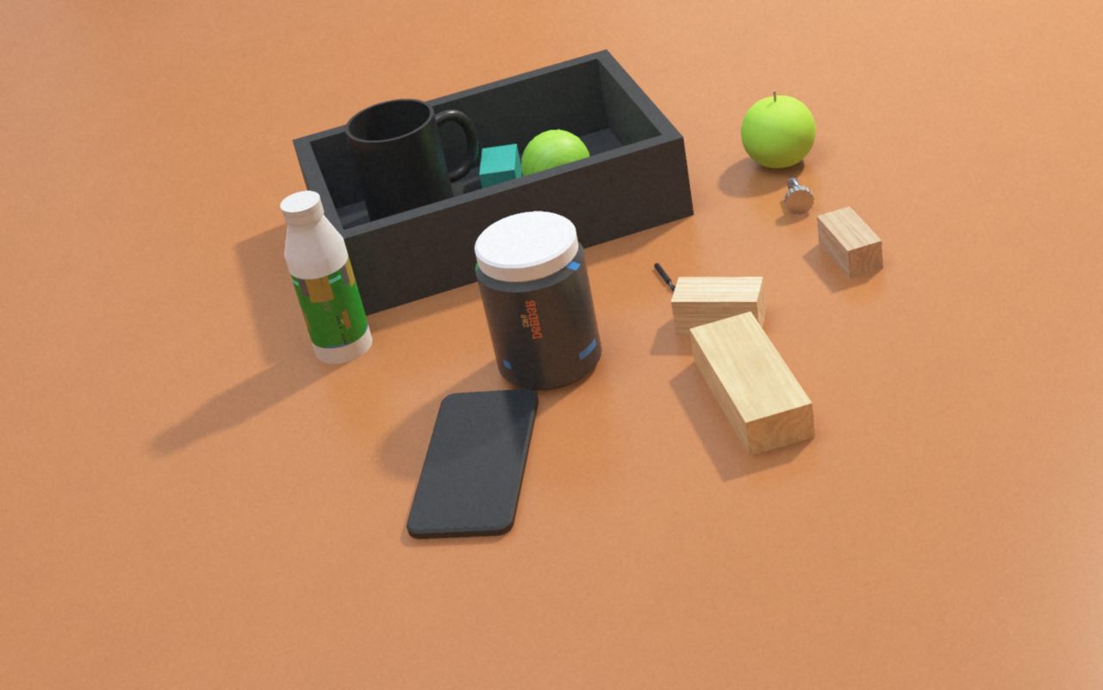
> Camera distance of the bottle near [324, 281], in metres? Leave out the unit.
1.18
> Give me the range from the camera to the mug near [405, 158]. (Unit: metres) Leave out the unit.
1.31
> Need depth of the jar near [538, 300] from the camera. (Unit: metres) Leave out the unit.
1.09
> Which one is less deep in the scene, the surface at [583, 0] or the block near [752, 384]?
block near [752, 384]
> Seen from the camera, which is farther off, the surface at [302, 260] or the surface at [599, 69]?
surface at [599, 69]
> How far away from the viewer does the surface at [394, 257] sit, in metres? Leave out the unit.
1.25
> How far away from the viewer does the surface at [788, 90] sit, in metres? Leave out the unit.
1.46
